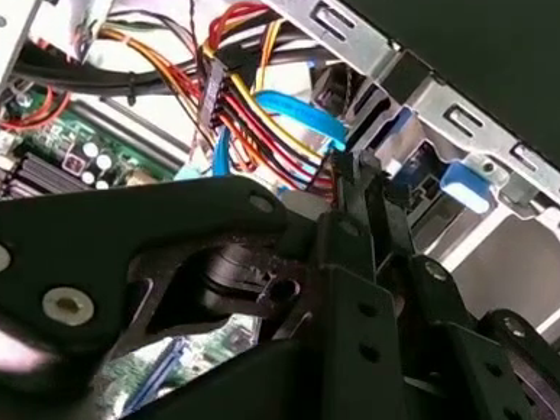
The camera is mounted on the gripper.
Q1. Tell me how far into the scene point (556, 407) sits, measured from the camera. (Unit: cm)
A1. About 10.1 centimeters.

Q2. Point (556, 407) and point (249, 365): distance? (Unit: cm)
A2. About 6.1 centimeters.

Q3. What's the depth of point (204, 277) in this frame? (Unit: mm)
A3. About 108 millimeters.

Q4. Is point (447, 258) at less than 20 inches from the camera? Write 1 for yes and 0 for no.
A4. 1

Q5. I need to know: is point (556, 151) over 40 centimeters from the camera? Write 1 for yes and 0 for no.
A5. 0

